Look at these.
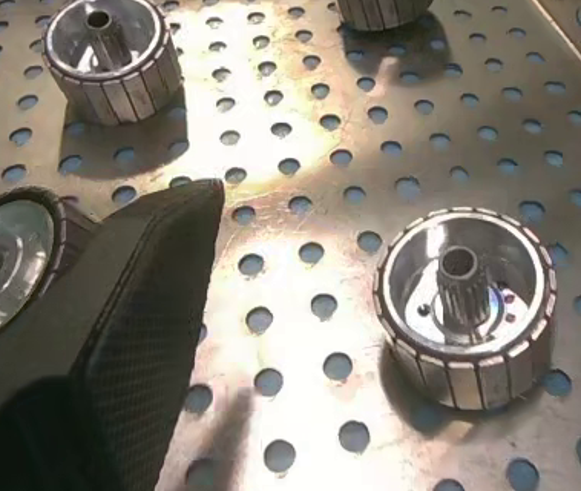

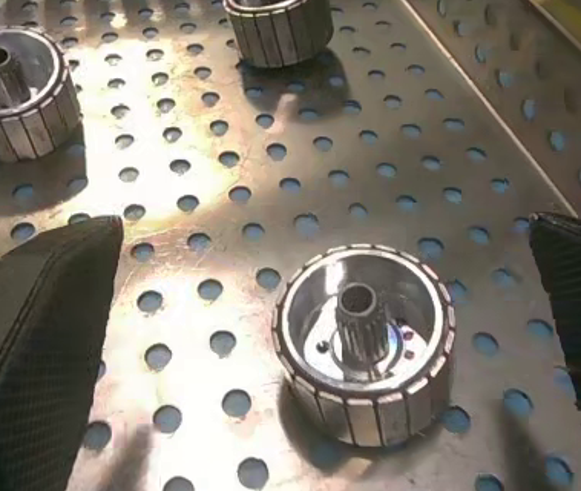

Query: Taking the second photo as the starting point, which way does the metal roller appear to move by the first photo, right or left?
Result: Right.
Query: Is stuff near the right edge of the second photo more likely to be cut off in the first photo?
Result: Yes.
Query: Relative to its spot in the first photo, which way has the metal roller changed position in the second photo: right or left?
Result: Left.
